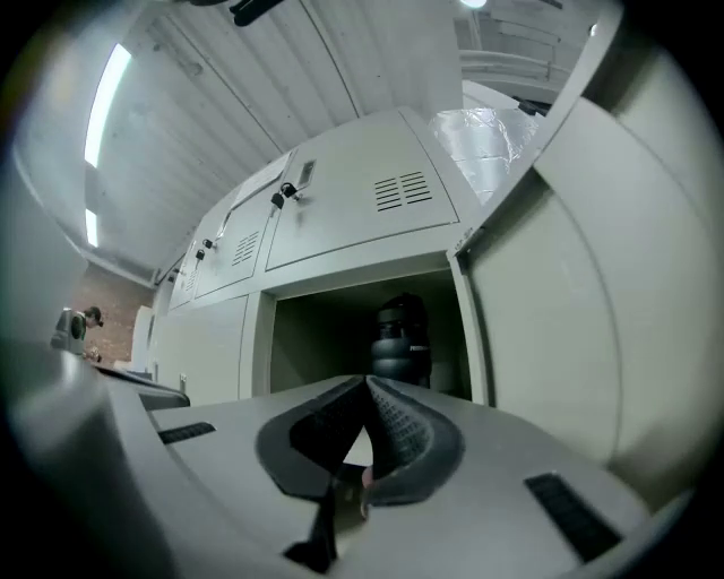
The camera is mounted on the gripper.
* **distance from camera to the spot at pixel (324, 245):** 0.210m.
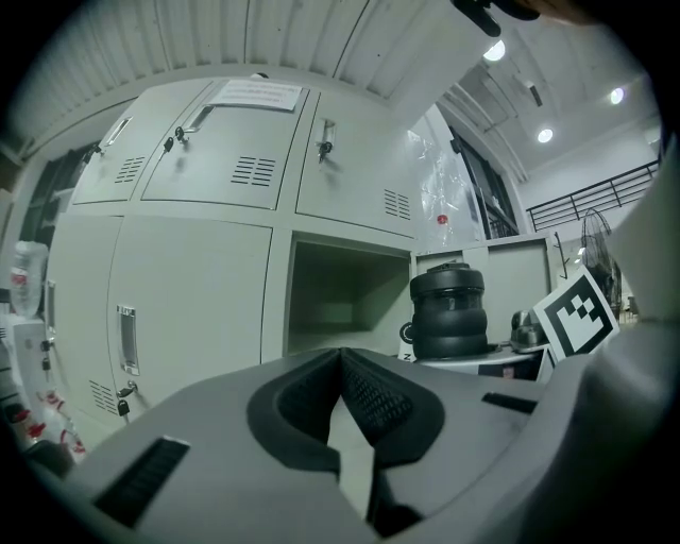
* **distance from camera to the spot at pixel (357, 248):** 0.304m.
